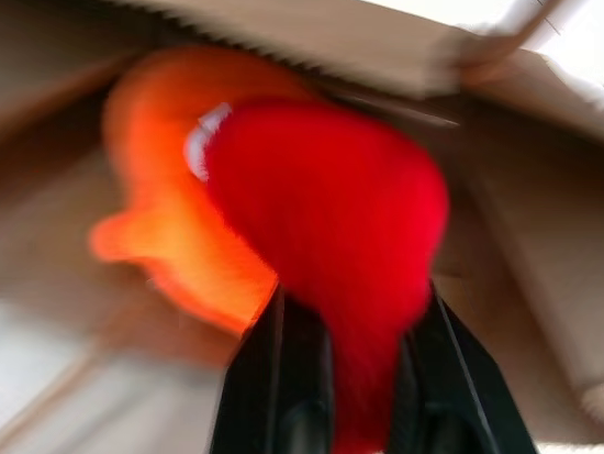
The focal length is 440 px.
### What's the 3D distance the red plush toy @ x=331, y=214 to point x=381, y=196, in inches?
0.3 in

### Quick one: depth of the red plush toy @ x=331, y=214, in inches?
2.7 in

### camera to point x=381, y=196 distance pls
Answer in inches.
2.7 in

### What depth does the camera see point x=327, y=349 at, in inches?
2.4 in

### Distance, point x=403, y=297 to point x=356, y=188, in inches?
0.7 in

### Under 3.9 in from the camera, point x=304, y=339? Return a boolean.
true

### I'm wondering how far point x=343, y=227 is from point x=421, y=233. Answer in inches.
0.5 in

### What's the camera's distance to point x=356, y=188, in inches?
2.7 in

